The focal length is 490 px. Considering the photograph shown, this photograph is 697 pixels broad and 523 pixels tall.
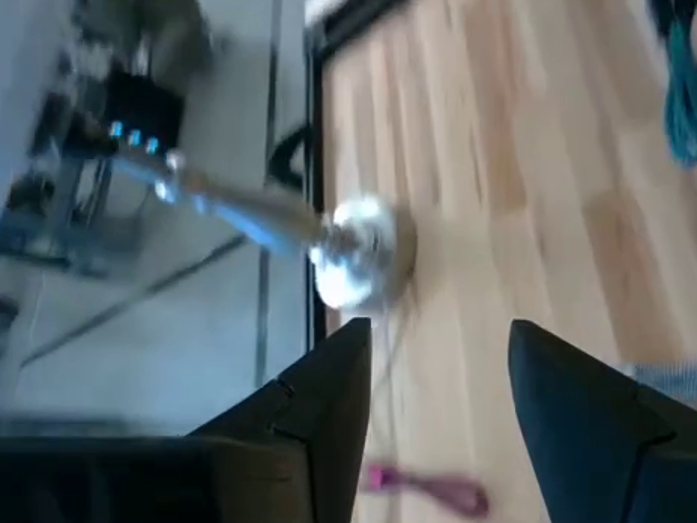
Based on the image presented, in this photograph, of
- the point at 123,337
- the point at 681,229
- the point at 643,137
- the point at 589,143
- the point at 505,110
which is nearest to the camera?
the point at 681,229

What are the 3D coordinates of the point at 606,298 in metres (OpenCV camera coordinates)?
(0.204, 0.029, 0.365)

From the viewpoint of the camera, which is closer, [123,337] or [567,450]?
[567,450]

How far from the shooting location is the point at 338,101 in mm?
719

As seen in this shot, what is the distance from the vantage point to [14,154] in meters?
0.238

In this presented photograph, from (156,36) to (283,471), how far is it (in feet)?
14.707

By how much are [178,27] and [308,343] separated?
13.419 ft

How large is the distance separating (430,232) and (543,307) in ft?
0.509

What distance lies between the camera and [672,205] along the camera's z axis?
1.142 ft

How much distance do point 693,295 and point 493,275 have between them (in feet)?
0.543

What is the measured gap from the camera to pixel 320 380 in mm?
75

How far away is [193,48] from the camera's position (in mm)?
4056

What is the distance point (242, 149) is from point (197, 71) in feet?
4.444

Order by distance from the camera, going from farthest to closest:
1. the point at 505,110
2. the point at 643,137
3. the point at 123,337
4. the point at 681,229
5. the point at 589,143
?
the point at 123,337 → the point at 505,110 → the point at 589,143 → the point at 643,137 → the point at 681,229

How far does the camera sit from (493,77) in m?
0.517

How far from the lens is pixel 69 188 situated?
3734mm

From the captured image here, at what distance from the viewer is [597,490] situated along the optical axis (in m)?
0.065

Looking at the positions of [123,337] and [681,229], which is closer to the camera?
[681,229]

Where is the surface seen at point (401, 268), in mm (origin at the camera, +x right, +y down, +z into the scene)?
(57, 7, 503)

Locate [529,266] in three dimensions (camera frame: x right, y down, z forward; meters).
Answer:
(0.163, 0.005, 0.422)

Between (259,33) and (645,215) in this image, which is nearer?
(645,215)

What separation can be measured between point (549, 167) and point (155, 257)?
11.400ft

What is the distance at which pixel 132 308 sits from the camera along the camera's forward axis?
355.3cm
